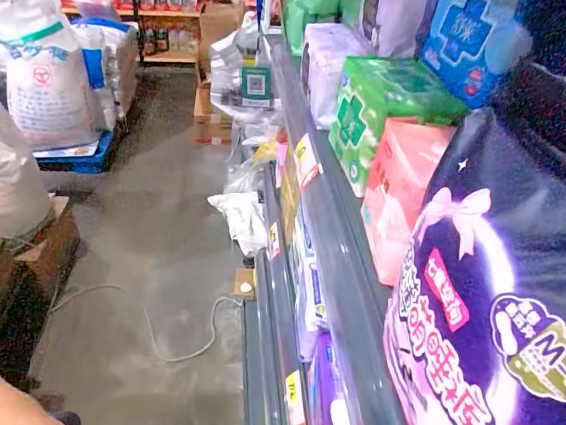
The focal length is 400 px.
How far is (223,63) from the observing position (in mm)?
994

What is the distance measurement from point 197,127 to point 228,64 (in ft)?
5.688

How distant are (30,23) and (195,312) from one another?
1.729 metres

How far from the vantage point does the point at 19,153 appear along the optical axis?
1.246 m

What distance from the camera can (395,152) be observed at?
324 millimetres

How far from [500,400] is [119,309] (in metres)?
1.688

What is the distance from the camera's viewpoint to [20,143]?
1.274 metres

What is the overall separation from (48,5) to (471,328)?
7.791 ft

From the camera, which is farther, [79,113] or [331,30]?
[79,113]

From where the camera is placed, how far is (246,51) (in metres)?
0.952

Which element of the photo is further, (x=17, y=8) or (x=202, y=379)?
(x=17, y=8)

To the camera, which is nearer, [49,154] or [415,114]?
[415,114]

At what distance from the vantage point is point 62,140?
2105mm

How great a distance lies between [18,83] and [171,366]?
160.4 cm

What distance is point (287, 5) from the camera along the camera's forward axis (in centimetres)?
76.2

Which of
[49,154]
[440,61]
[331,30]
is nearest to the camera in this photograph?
[440,61]

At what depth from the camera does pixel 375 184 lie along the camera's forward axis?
0.360 m

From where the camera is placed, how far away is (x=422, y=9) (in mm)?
453

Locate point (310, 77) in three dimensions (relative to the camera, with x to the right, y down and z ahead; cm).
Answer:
(3.5, -17.9, 53.1)

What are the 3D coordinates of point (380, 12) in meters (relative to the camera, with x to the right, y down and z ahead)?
(0.120, -0.247, 0.502)

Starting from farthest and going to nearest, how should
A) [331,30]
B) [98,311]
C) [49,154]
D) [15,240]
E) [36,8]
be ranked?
[49,154] → [36,8] → [98,311] → [15,240] → [331,30]

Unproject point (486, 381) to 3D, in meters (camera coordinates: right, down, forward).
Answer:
(0.081, 0.068, 0.167)

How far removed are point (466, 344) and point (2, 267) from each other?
5.247ft
